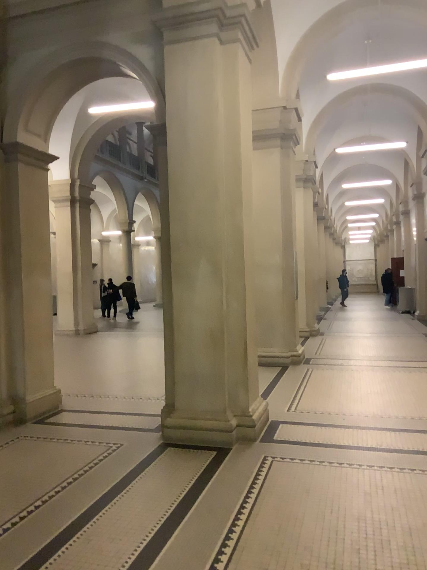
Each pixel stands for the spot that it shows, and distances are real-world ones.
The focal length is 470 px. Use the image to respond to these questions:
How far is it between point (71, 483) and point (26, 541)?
81cm

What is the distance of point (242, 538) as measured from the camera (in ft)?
9.43

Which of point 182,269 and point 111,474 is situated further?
point 182,269

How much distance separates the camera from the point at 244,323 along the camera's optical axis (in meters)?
4.76

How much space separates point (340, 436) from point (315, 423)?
352 mm

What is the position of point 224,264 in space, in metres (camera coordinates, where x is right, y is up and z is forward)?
(0.12, 0.13, 4.55)

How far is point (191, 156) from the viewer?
4633 mm

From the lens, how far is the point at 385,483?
11.8ft

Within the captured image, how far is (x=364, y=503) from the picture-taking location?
328 cm

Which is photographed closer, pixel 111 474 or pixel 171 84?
pixel 111 474

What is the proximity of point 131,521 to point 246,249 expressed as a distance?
274cm

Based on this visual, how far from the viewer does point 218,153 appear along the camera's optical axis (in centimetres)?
467

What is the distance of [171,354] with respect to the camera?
15.4ft

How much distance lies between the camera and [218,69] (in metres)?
4.75

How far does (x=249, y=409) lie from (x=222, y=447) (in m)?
0.55

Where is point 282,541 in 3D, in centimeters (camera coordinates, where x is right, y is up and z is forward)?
(42, -158, 283)

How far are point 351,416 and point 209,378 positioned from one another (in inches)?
62.3

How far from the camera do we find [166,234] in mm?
4793

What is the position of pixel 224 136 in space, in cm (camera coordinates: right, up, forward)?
(12, 143, 472)

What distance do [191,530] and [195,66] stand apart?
406 centimetres
